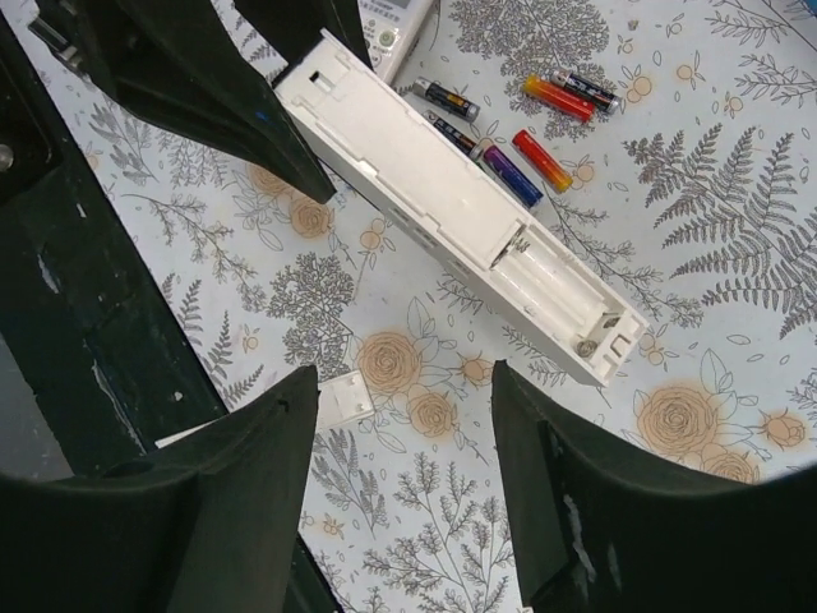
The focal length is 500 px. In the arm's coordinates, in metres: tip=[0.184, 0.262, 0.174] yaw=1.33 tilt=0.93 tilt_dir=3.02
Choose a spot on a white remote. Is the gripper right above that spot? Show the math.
White remote: pixel (392, 22)
Where the gripper would land: (449, 356)
Gap right in the picture ~ -0.029 m
Gap up in the picture ~ 0.196 m
Picture right, in the arm's axes = (cos(yaw), sin(yaw)) = (cos(1.33), sin(1.33)) = (0.238, 0.971)
Picture up, in the arm's axes = (-sin(yaw), cos(yaw)) = (-0.971, 0.238)
Move = gap right * picture right + gap up * picture up = -0.029 * (0.238, 0.971) + 0.196 * (-0.971, 0.238) = (-0.197, 0.018) m
New position = tip + move = (0.184, 0.262) + (-0.197, 0.018) = (-0.013, 0.280) m
Length of the move = sqrt((-0.197)**2 + 0.018**2) = 0.198 m
Lined up (within 0.02 m)? 0.198 >= 0.02, so no
